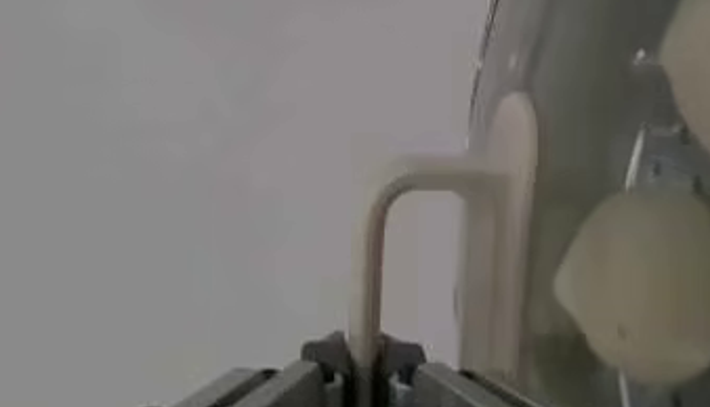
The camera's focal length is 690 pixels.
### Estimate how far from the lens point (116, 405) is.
I'd estimate 505 mm.

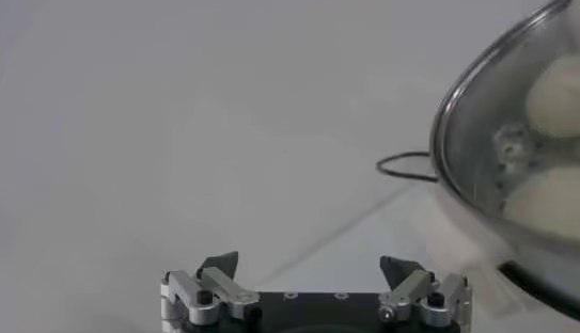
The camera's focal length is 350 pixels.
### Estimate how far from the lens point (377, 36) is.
I'd estimate 483 mm.

